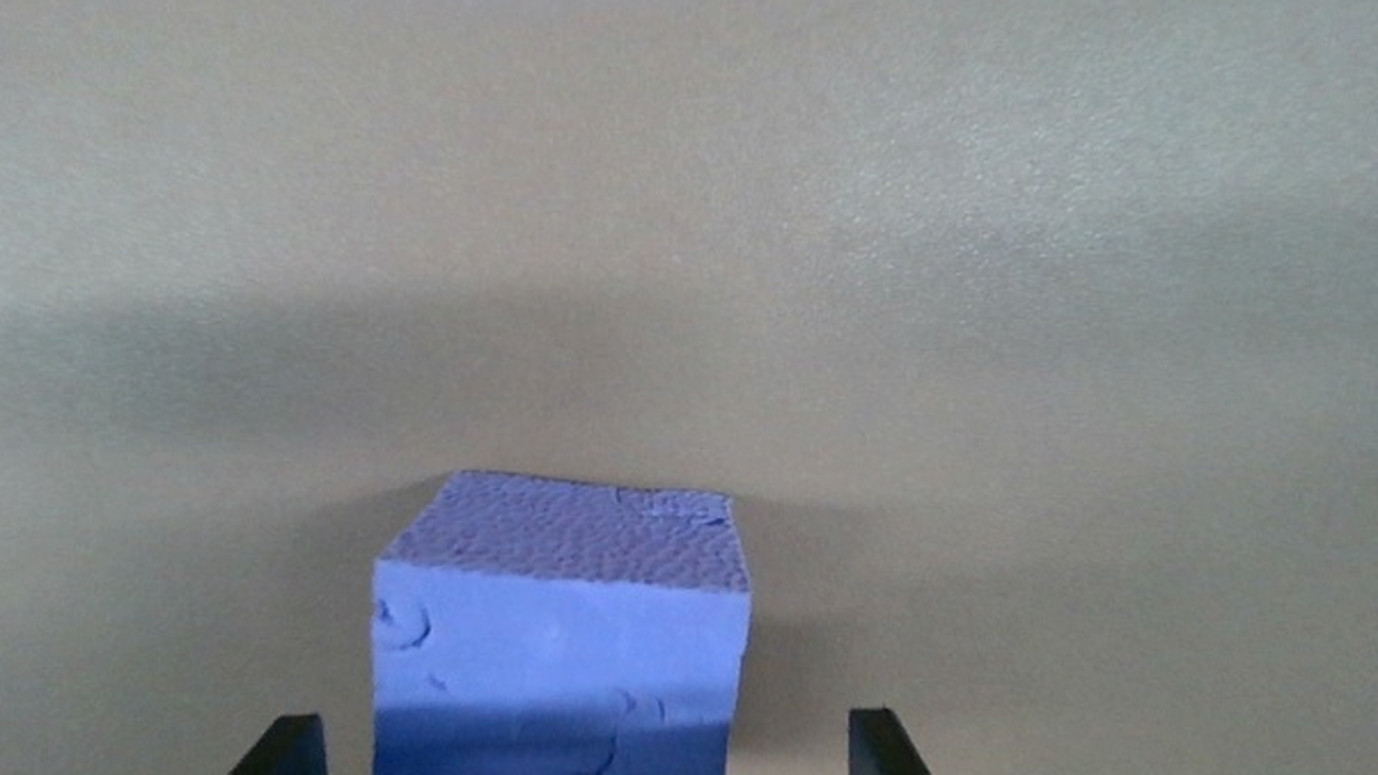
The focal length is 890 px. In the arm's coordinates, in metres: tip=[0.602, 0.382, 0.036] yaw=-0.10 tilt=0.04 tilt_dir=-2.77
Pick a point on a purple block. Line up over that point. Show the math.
Purple block: pixel (558, 727)
Where the gripper would land: (591, 723)
Offset right in the image ≈ -0.002 m
Offset up in the image ≈ 0.013 m
Image right, in the arm's axes = (cos(yaw), sin(yaw)) = (cos(-0.10), sin(-0.10)) = (0.995, -0.100)
Image up, in the arm's axes = (-sin(yaw), cos(yaw)) = (0.100, 0.995)
Move = offset right · image right + offset up · image up = -0.002 · (0.995, -0.100) + 0.013 · (0.100, 0.995) = (-0.001, 0.013) m
Goal = tip + move = (0.602, 0.382) + (-0.001, 0.013) = (0.601, 0.395) m
Distance to move = √((-0.001)² + 0.013²) = 0.013 m
Already lined up (within 0.02 m)? 0.013 < 0.02, so yes
